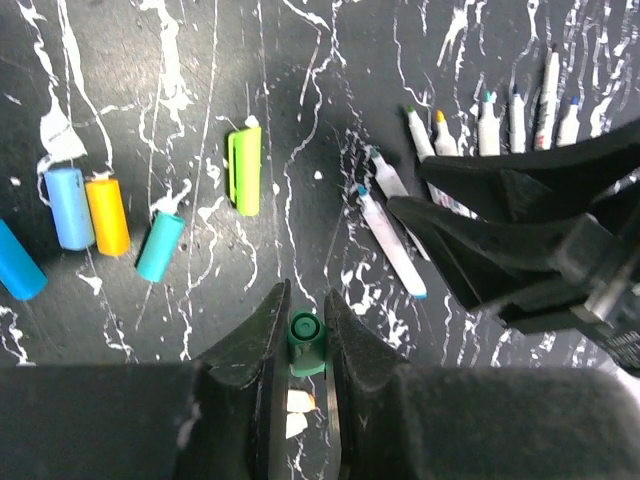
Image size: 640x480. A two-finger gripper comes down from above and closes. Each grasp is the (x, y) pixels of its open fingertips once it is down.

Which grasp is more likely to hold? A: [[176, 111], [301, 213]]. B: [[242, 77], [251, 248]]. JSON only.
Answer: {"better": "B", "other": "slips"}

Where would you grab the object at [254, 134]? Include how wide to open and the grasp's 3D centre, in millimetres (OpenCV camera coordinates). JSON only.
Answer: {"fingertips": [[207, 173], [274, 166]], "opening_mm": 35, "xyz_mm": [-34, -35, 190]}

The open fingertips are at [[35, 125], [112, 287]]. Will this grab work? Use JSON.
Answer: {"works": true}

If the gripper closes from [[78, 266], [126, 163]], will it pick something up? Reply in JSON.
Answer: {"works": true}

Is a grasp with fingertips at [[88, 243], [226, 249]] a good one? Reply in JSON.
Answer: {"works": false, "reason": "slips"}

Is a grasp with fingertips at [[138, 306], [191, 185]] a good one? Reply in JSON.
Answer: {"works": true}

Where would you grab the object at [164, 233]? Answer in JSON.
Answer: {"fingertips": [[147, 295], [173, 193]]}

